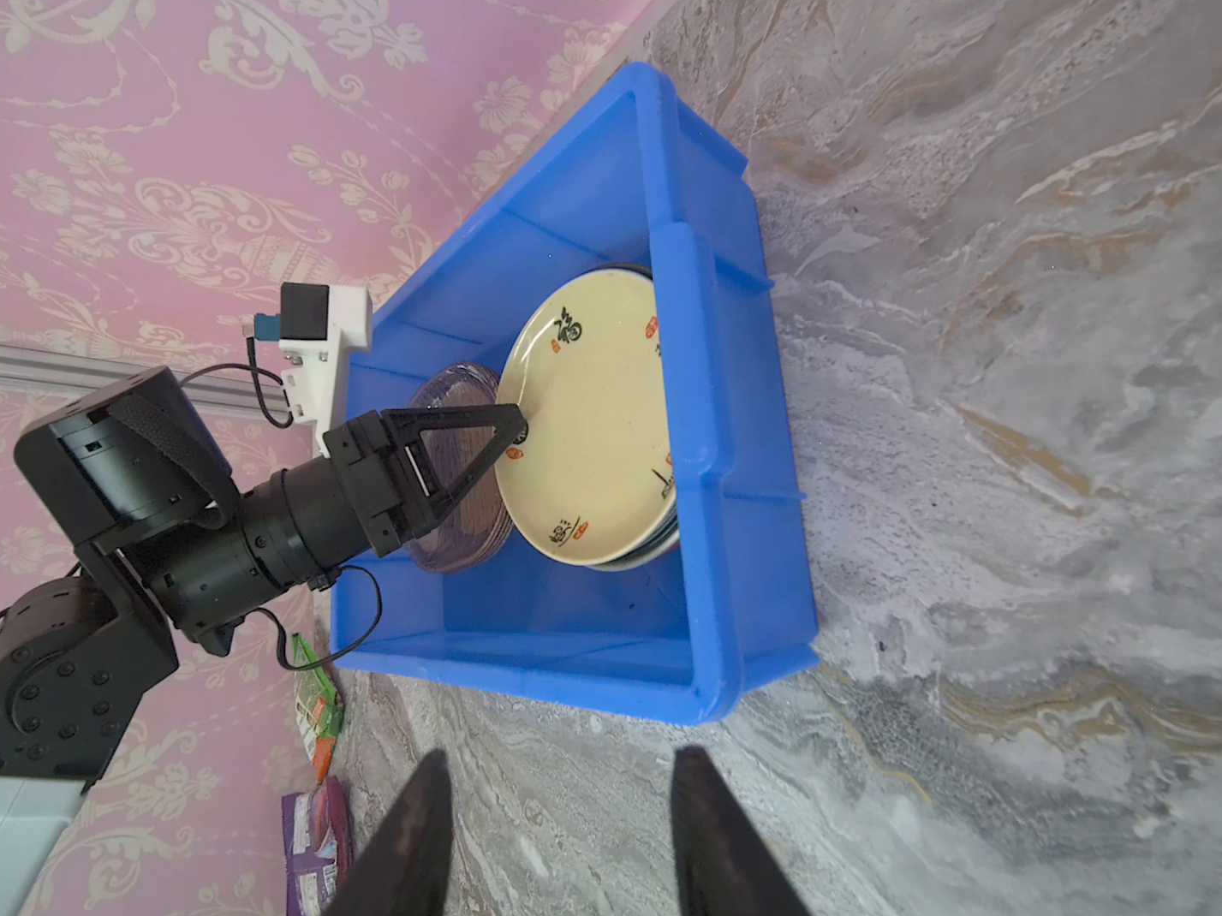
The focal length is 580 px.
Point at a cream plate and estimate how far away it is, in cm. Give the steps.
Location: (585, 484)
Edge pixels: (564, 285), (593, 563)
Span in the image = √((593 − 564)² + (563 − 285)²) = 280 px
Actual span ≈ 15.1 cm
Depth = focal length × actual span / span in the image = 580 × 15.1 / 280 = 31.3 cm
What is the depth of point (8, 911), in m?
0.258
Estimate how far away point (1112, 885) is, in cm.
18.3
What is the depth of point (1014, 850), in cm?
20.2
